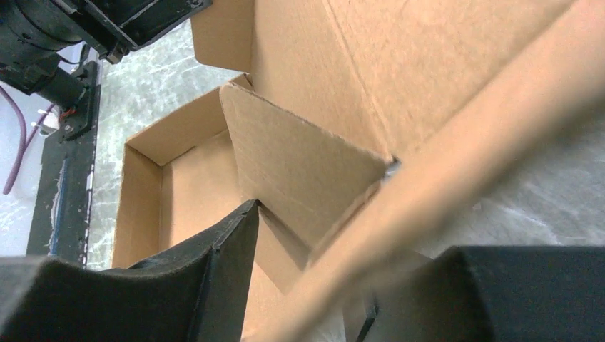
How far off is point (187, 109) from whoever took this picture? A rough figure will do. -> approx. 38 centimeters
Say which is nearer to the lens: point (587, 216) or point (20, 50). -> point (587, 216)
What is the direct line distance between point (587, 216) and point (228, 301)? A rough figure will do. -> approx. 27 centimeters
From where the camera stands, is point (240, 327) or point (572, 159) closer? -> point (240, 327)
What's the camera's distance to point (578, 166)? A rough figure will do. -> approx. 25 centimeters
